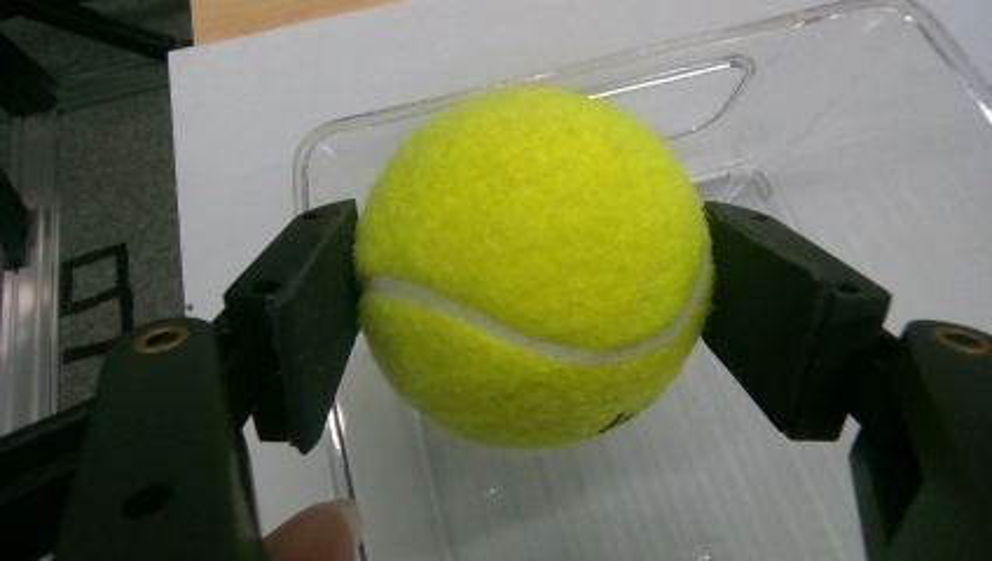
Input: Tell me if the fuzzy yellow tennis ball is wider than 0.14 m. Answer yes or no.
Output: no
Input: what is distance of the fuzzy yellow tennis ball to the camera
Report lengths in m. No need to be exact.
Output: approx. 0.08 m
